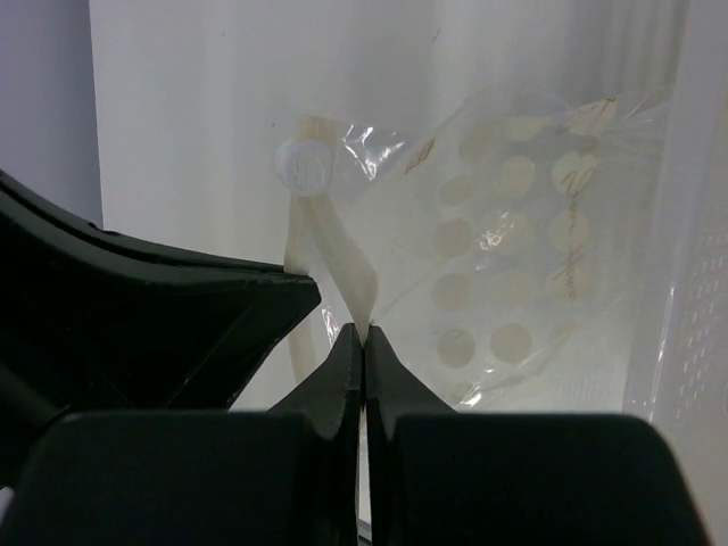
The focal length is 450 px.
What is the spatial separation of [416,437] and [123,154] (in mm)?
598

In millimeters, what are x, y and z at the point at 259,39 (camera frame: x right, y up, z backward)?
(-94, 207, -383)

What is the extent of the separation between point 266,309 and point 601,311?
0.648ft

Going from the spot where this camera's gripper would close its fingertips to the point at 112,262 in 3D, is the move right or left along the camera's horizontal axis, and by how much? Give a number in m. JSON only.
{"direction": "left", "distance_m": 0.065}

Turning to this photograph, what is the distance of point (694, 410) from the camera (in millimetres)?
242

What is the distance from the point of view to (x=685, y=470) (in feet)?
0.815

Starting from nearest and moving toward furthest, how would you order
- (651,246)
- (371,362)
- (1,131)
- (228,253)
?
1. (371,362)
2. (651,246)
3. (228,253)
4. (1,131)

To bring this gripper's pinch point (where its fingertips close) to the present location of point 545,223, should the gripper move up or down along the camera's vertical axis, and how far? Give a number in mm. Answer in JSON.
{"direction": "up", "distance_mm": 52}

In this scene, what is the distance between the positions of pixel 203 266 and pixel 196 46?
375 millimetres

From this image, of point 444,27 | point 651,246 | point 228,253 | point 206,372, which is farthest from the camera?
point 228,253

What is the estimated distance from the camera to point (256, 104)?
15.55 inches

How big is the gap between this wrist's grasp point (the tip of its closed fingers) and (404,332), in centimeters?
17.8

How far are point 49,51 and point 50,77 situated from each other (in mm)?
30

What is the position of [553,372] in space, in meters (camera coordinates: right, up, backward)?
(0.115, -0.059, -0.277)

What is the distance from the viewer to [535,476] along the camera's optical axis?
3.1 centimetres

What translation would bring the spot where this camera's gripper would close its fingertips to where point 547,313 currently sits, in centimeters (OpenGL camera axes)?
(11.1, -0.2, -12.1)

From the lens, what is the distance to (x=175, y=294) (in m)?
0.125

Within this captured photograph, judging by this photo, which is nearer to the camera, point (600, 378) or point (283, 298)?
point (283, 298)

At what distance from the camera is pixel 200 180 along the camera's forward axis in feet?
1.485

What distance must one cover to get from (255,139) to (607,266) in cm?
30.6

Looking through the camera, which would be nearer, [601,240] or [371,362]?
[371,362]

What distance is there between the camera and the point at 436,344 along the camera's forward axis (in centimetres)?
31.2

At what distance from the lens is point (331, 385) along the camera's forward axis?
9.4cm

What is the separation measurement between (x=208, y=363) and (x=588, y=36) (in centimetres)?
26.0

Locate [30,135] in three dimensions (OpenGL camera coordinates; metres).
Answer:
(-0.414, 0.174, -0.538)

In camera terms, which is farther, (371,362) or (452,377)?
(452,377)

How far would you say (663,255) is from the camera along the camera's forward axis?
0.237 m
